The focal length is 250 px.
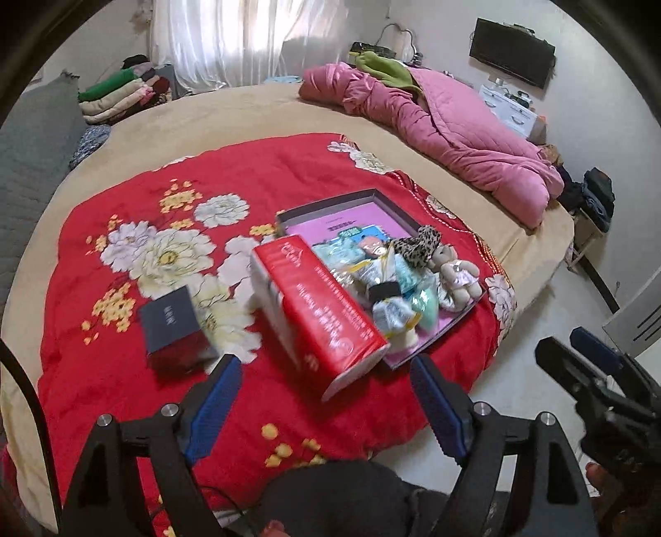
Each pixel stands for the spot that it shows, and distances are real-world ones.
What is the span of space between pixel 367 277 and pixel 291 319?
10.4cm

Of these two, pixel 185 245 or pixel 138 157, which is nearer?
pixel 185 245

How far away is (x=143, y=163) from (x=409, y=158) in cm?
85.0

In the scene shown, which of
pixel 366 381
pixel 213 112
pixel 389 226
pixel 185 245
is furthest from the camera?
pixel 213 112

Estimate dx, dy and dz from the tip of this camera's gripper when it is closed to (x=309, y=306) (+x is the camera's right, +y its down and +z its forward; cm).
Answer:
(-1.8, -1.7, 11.9)

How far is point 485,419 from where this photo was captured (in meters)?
0.068

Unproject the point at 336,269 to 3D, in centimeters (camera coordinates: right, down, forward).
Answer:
(1.1, -2.6, 34.7)

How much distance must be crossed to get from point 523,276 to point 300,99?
124.4 centimetres

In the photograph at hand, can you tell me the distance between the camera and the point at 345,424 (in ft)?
0.863

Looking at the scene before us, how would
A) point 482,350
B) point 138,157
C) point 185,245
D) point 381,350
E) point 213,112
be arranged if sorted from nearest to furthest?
point 381,350 → point 482,350 → point 185,245 → point 138,157 → point 213,112

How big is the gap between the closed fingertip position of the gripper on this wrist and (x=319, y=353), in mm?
97

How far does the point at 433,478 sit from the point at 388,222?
0.793 metres

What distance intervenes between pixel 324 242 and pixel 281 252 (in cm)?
14.6

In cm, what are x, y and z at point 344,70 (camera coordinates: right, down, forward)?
(7.4, -97.3, 81.9)

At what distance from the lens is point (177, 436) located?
6.5cm

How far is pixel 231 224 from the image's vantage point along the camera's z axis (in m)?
0.429

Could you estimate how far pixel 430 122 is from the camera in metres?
0.716

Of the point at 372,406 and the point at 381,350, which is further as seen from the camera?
the point at 372,406

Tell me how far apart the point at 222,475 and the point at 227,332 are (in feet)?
0.607

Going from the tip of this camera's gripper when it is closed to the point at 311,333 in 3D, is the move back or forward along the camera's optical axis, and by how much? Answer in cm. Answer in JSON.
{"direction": "forward", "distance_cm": 10.3}

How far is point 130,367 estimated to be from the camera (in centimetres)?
25.7

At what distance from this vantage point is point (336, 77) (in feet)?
2.719

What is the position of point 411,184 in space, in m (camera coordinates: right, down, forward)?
(0.200, -0.250, 0.550)

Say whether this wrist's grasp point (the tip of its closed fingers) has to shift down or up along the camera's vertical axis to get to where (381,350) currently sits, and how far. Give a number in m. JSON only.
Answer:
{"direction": "down", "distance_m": 0.024}

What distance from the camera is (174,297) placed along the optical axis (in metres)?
0.269

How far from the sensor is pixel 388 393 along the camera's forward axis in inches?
11.33

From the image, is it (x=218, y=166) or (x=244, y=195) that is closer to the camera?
(x=244, y=195)
